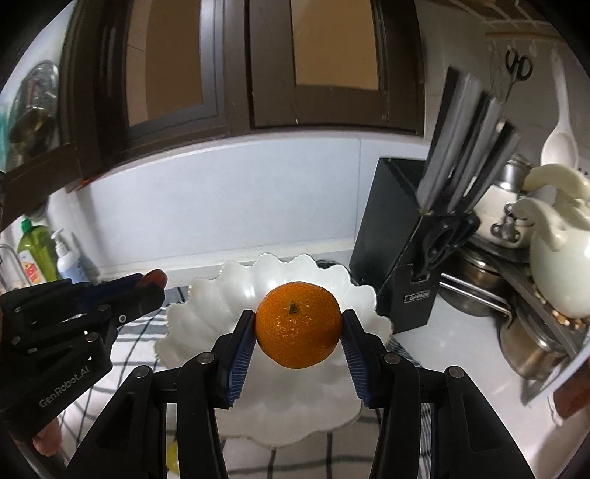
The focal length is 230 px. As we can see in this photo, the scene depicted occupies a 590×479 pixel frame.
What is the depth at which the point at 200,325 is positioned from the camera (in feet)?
0.98

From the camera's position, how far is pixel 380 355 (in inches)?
3.14

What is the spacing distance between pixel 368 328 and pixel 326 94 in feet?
1.28

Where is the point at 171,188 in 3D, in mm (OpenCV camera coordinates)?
(-211, -108, 327)

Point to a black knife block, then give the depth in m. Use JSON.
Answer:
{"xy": [413, 265], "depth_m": 0.250}

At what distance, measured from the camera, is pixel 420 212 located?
0.19 m

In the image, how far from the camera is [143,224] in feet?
1.14

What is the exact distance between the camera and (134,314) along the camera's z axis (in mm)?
105

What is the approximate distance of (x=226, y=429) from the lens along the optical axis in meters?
0.16

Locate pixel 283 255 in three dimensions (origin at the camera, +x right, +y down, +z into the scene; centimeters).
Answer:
(-2.7, 0.3, 41.6)

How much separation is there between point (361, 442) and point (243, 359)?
205mm

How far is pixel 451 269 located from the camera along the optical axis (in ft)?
1.01

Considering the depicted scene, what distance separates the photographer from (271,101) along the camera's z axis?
0.33 meters

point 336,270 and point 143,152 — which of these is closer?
point 336,270

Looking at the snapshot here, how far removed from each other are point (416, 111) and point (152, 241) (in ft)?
1.96

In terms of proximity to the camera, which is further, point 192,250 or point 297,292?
point 192,250

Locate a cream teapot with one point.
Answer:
[560,265]

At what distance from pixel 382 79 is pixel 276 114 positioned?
234mm

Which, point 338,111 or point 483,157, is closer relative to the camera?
point 483,157
